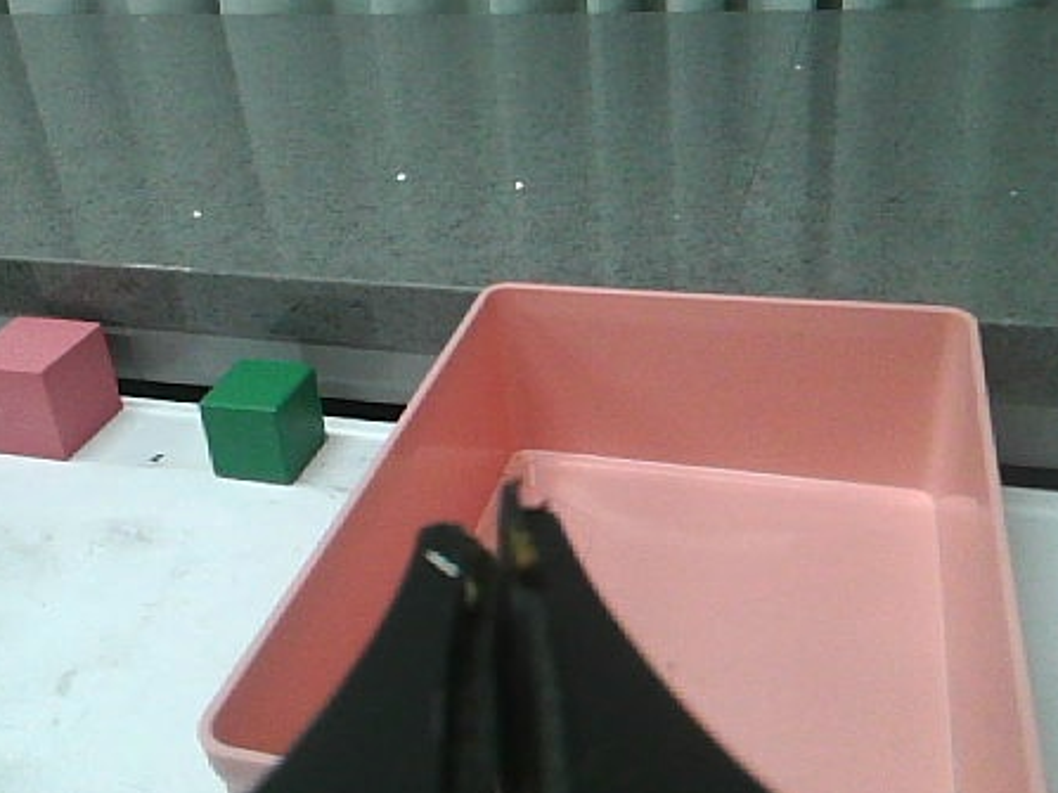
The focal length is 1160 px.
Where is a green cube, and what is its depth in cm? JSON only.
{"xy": [266, 424], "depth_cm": 62.5}
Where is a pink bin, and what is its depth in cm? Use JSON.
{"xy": [770, 481], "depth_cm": 60.2}
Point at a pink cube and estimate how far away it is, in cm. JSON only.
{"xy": [39, 382], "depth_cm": 66.1}
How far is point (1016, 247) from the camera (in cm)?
62.3
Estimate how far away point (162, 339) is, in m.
0.72
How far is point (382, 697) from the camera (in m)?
0.08
